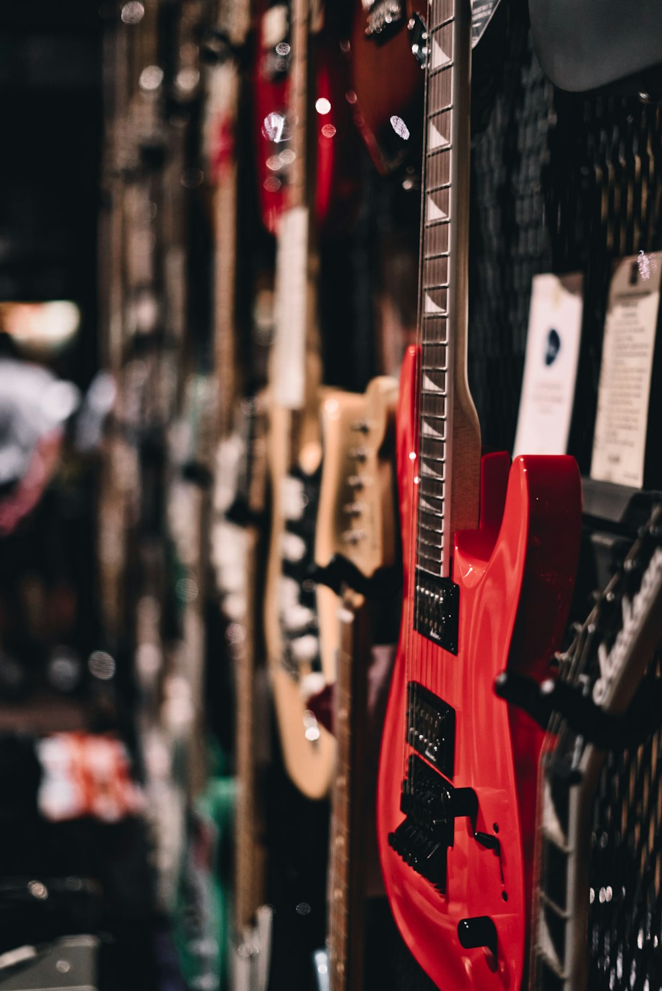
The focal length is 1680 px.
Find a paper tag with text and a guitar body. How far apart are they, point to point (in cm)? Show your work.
Paper tag with text: pixel (549, 366), depth ≈ 122.7 cm
Guitar body: pixel (486, 729), depth ≈ 108.4 cm
Difference across the image ≈ 25.3 cm
Depth difference = 122.7 - 108.4 = 14.3 cm
Straight-line distance = √(difference across the image² + depth difference²) = √(25.3² + 14.3²) = 29.1 cm
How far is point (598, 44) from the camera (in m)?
1.018
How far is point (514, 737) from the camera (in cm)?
106.2
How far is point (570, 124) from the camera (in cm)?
119.6
